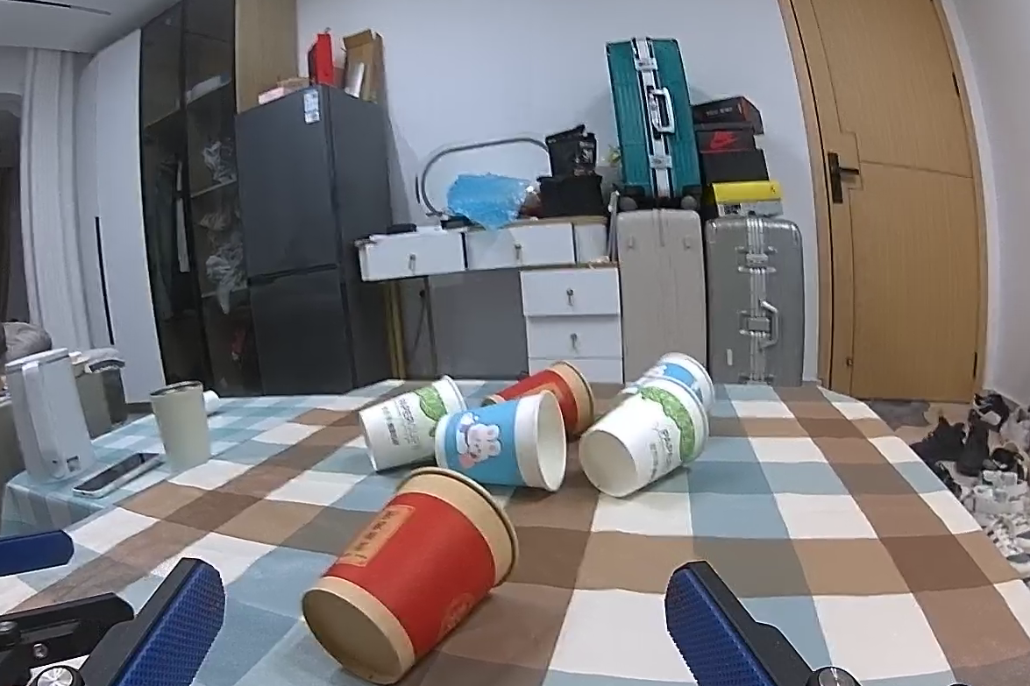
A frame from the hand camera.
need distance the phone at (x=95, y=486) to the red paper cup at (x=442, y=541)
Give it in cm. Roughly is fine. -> 79 cm
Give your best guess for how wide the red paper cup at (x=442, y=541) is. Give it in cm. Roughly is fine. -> 6 cm
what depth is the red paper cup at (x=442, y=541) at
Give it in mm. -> 217 mm
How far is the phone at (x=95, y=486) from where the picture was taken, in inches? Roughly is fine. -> 30 in
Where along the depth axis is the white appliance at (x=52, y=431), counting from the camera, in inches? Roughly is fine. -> 31 in
